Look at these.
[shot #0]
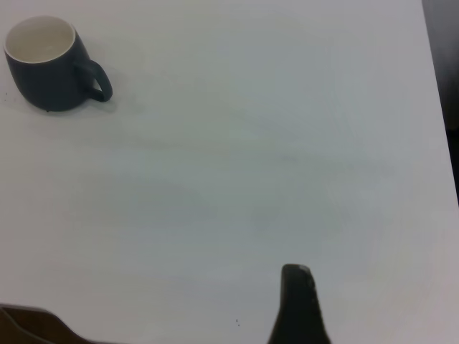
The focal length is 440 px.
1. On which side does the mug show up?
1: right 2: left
2: left
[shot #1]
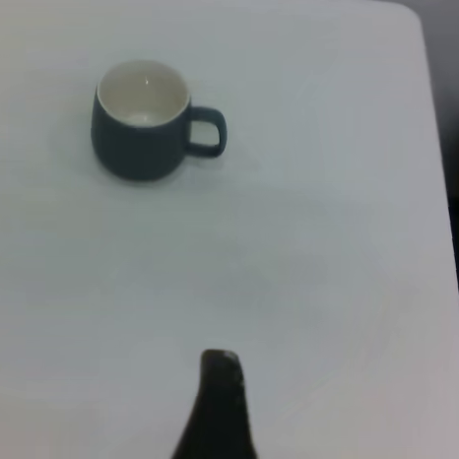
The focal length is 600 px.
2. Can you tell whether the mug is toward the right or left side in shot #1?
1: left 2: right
1: left
